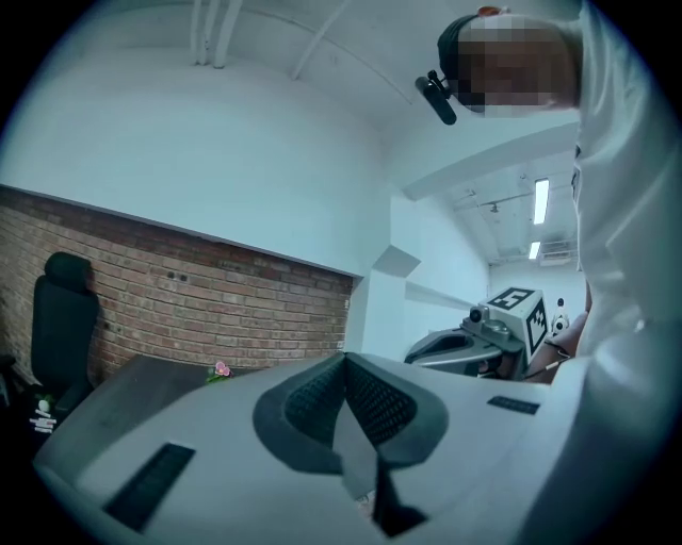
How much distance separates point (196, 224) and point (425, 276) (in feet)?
6.51

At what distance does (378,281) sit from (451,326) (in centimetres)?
201.1

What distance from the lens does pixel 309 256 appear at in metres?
0.91

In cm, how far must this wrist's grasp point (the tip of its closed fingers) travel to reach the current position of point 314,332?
100.8

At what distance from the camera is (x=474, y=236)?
3.11 metres

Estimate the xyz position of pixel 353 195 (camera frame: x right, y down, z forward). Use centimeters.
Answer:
(8.7, -58.3, 113.5)

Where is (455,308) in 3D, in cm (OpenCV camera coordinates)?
(192.3, 59.9, 235.8)

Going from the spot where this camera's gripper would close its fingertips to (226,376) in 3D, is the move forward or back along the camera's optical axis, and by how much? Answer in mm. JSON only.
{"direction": "forward", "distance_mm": 348}

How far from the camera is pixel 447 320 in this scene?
212.5cm

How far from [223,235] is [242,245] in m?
0.11

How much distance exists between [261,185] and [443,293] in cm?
228.2

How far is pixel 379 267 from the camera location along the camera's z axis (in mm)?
1129

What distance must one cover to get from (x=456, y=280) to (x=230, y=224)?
2874mm

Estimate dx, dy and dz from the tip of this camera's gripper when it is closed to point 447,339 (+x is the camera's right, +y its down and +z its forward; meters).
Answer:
(0.135, 0.037, 0.077)

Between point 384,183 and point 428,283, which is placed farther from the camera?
point 428,283

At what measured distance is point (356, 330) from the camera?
42.76 inches

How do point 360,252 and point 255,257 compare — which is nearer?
point 255,257

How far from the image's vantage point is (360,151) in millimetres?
1245

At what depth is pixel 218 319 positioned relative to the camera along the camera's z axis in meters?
0.72

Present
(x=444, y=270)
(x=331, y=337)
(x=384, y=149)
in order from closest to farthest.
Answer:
(x=331, y=337), (x=384, y=149), (x=444, y=270)

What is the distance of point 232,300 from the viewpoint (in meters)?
0.78

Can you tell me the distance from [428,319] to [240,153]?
92.86 inches

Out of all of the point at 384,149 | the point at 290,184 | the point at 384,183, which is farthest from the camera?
the point at 384,149

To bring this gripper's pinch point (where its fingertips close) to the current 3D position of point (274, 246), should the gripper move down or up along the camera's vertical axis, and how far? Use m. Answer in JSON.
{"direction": "up", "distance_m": 0.193}

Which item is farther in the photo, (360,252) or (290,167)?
(360,252)

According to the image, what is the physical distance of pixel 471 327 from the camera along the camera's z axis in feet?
0.60

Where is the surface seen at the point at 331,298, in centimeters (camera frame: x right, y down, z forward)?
(-6.9, 18.4, 113.0)
